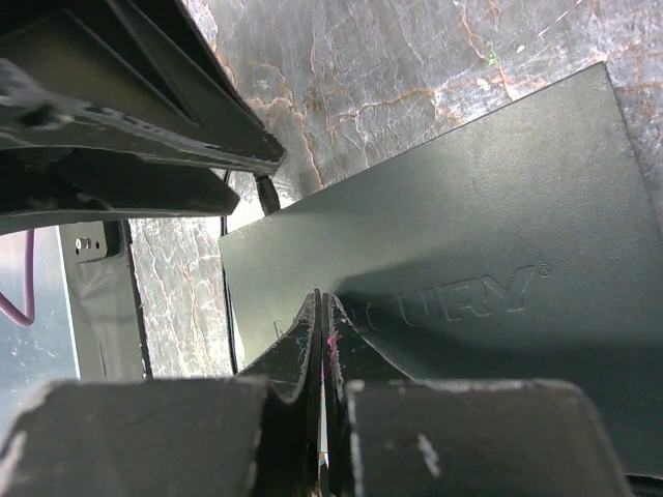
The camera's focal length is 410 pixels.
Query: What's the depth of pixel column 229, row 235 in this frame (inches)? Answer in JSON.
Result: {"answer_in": 7.3}
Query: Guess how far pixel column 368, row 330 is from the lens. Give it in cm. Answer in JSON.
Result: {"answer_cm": 14.3}
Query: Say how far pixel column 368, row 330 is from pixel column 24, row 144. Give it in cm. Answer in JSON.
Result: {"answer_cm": 11.2}
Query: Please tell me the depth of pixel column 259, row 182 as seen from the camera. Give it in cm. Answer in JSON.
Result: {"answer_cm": 18.2}
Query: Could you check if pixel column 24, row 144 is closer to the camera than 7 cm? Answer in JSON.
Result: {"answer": false}
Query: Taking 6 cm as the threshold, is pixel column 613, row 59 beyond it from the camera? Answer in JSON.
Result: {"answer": true}
